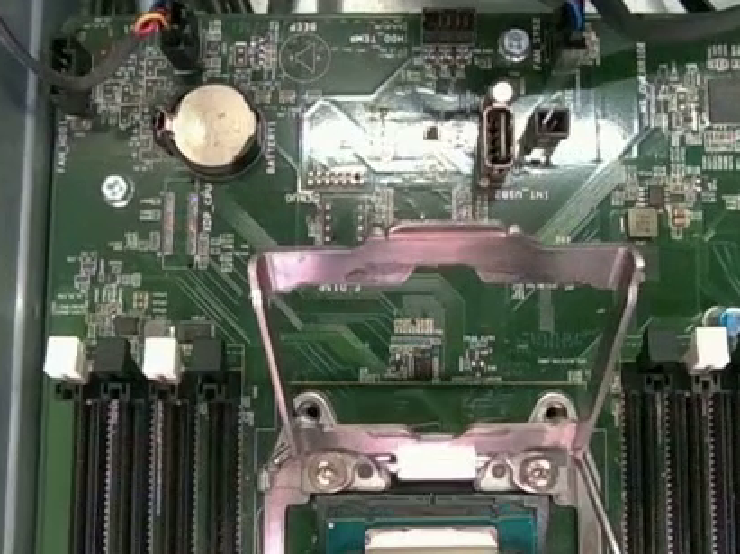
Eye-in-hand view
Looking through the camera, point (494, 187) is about 16.9 cm away.
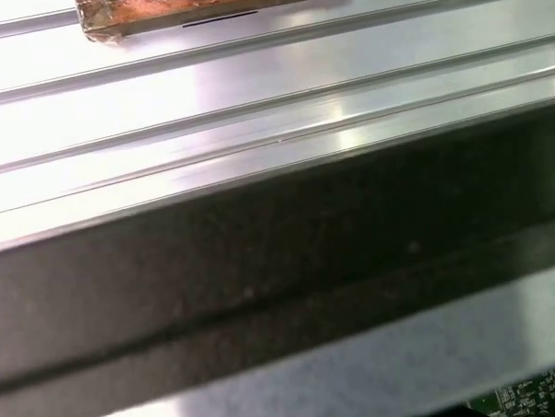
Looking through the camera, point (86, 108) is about 19.6 cm away.
